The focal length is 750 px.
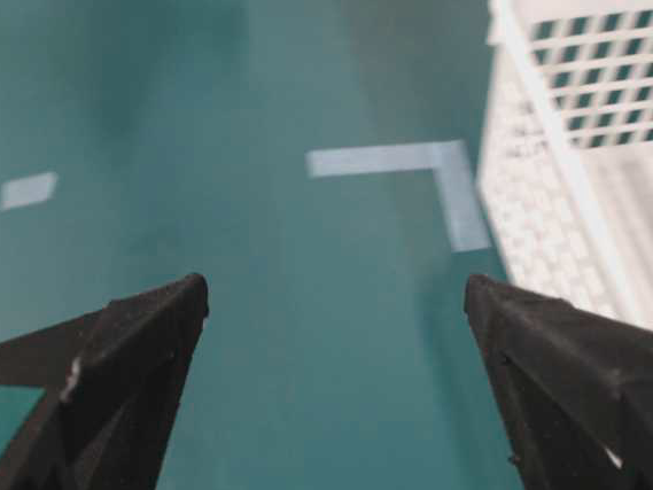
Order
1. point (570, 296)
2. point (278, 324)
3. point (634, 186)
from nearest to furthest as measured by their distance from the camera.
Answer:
point (570, 296) → point (278, 324) → point (634, 186)

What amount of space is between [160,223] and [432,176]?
0.492 ft

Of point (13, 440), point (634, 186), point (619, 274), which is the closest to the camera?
point (13, 440)

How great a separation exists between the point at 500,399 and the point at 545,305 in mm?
22

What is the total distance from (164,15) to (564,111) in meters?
0.259

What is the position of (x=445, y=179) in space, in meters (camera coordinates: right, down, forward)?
(0.066, -0.036, 0.412)

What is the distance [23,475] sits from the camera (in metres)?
0.080

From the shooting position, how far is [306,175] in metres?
0.413

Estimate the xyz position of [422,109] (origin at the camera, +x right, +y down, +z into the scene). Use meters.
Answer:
(0.056, -0.079, 0.440)

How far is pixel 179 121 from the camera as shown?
432mm

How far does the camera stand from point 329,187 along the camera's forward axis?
1.339ft

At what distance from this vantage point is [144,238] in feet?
1.276

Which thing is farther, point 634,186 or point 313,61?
point 313,61

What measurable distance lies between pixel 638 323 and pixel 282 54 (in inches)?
11.71

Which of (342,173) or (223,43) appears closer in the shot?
(342,173)

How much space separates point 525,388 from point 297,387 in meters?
0.226

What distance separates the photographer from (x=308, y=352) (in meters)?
0.356

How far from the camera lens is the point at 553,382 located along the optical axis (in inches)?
4.33

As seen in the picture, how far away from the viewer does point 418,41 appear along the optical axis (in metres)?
0.470

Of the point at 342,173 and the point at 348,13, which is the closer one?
the point at 342,173

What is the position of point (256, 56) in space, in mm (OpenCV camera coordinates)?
(-43, -116, 461)

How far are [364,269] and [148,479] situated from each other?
0.264 meters

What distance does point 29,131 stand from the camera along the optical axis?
0.427 meters
